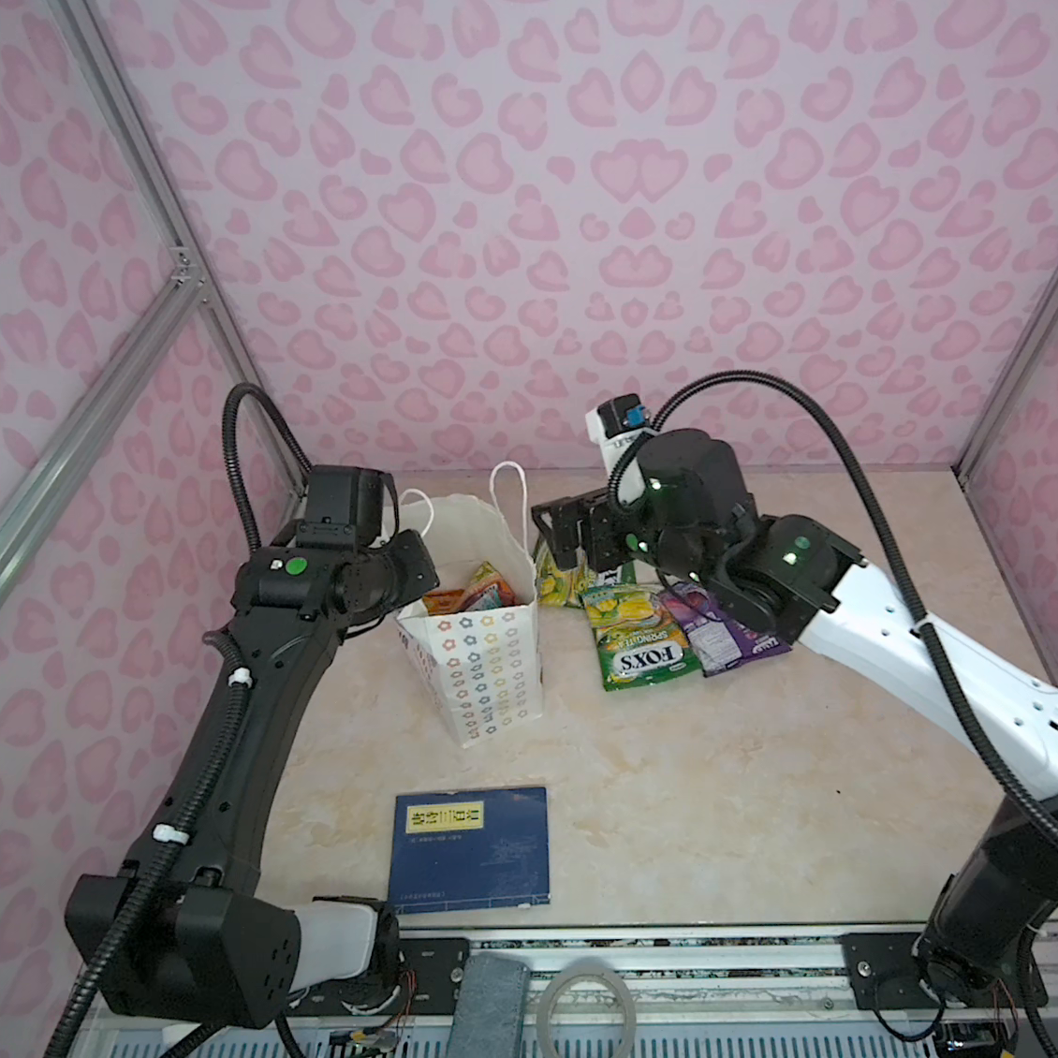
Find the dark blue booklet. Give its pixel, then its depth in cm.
(485, 835), 84.1 cm
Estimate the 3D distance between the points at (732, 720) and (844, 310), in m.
0.615
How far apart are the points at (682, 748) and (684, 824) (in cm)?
9.7
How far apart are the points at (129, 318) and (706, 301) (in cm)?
74.9
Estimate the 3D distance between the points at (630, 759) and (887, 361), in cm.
72.8
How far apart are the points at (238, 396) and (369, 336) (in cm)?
52.3
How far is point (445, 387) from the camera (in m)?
1.122
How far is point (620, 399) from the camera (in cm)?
58.6
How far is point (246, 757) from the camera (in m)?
0.436
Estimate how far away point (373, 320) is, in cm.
103.4
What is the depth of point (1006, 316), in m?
1.046
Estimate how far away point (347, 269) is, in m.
0.973
